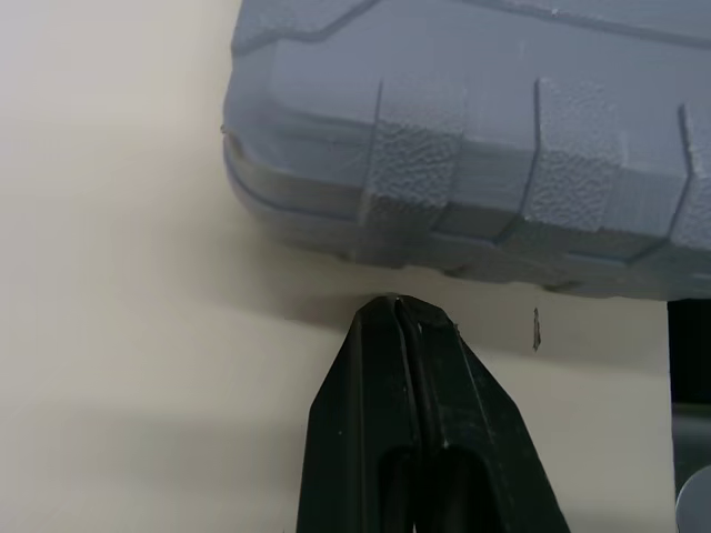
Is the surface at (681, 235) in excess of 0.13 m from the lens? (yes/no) no
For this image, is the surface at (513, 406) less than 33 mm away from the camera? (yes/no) no
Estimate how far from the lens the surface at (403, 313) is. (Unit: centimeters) 8.0 cm
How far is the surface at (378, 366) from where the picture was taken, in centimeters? 6.6 cm
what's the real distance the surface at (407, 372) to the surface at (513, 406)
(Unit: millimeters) 16 mm
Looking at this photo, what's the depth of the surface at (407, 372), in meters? 0.066 m
